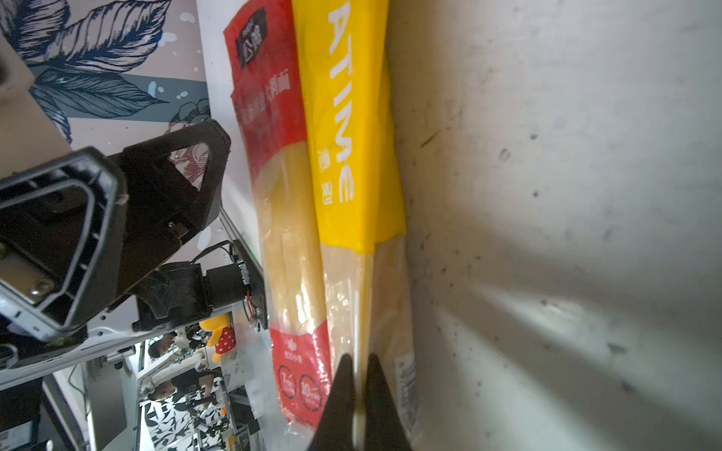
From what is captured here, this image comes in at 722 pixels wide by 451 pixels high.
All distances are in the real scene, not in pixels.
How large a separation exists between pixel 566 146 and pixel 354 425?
0.325 ft

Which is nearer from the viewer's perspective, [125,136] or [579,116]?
[579,116]

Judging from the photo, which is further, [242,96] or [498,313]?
[242,96]

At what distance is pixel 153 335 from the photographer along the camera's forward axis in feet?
1.144

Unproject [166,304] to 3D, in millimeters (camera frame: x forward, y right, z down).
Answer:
(352, -268, 108)

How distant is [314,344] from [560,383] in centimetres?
11.2

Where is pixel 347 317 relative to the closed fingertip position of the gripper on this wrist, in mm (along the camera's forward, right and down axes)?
(11, -4, -13)

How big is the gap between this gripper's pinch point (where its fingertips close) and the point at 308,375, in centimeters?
7.4

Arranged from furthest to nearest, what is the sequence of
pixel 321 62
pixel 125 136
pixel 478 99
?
pixel 125 136, pixel 321 62, pixel 478 99

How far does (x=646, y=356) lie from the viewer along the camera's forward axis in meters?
0.064

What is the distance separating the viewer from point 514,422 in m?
0.097

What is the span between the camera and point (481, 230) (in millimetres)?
94

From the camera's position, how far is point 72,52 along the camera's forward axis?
0.467m

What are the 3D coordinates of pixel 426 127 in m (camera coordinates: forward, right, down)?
(0.106, 0.028, -0.037)

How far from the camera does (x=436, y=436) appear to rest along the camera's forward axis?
13.3 centimetres

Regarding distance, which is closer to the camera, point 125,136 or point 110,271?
point 110,271

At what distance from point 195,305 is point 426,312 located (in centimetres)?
38.3

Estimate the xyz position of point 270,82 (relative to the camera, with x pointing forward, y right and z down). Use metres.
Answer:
(0.158, -0.055, -0.081)

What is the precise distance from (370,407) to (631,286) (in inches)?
2.89

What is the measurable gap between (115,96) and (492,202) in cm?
72.8

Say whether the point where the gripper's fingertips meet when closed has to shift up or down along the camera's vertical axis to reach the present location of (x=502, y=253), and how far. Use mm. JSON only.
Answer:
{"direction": "up", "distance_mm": 40}

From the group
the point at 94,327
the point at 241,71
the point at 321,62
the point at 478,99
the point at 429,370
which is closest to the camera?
the point at 478,99

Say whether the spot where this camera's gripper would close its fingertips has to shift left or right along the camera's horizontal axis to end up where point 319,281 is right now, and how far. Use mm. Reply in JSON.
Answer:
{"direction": "left", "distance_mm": 21}

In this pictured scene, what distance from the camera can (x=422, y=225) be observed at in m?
0.118

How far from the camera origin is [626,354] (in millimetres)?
68

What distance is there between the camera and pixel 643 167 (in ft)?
0.192

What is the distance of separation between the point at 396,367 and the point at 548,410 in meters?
0.052
